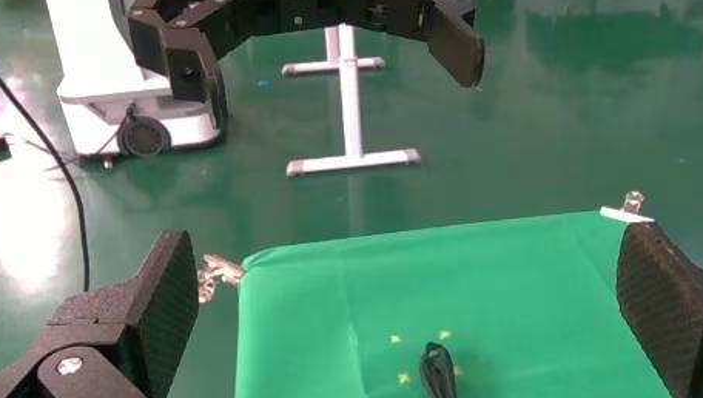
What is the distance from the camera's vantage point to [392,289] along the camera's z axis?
2.881 ft

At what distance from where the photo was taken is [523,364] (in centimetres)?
75.6

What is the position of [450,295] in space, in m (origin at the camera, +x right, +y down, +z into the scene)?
(0.128, 0.124, 0.863)

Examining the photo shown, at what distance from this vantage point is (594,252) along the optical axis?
0.93 metres

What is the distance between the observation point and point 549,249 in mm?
938

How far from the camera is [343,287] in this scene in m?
0.88

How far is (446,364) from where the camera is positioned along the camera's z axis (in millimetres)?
741

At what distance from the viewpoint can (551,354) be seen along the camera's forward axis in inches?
30.14

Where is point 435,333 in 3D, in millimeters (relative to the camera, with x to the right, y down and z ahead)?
(102, 163, 807)

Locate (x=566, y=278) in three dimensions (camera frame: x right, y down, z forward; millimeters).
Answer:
(284, 105, 880)

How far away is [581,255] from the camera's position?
0.92m

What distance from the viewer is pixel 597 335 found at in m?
0.79

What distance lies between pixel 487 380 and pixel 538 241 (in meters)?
0.28
